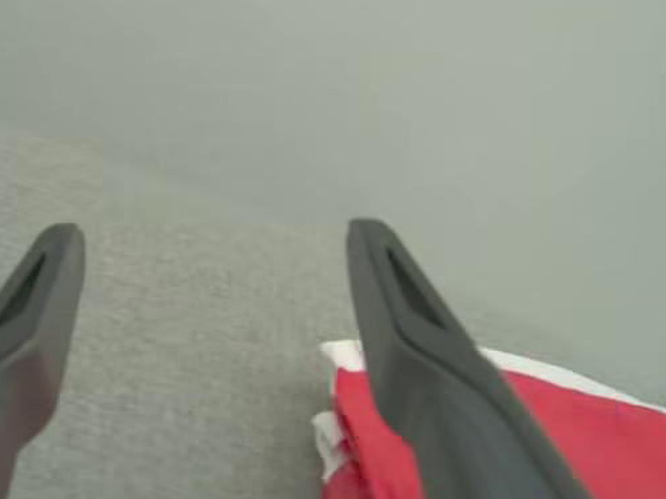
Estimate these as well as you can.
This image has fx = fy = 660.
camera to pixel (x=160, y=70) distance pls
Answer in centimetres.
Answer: 56 centimetres
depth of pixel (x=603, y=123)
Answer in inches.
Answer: 25 inches
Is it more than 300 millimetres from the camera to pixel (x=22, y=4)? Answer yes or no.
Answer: Yes
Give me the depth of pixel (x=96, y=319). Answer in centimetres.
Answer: 23 centimetres
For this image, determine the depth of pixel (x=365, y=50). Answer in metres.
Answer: 0.57 metres
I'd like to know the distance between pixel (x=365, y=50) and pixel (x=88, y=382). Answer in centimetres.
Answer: 43 centimetres
